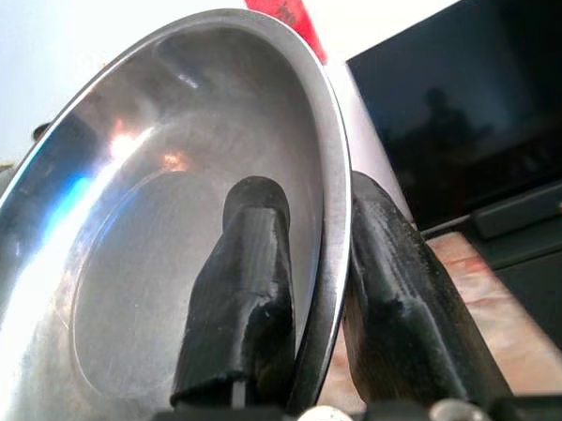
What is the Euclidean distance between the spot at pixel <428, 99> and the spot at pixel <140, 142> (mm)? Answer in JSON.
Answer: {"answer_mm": 834}
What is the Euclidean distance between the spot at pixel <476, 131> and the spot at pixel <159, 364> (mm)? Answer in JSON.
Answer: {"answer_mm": 937}
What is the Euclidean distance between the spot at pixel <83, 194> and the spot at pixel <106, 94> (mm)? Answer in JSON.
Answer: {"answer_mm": 53}
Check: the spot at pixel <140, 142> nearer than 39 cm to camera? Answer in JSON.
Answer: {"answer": true}
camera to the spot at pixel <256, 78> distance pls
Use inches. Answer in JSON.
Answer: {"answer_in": 5.2}
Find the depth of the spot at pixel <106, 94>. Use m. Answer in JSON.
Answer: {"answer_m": 0.178}
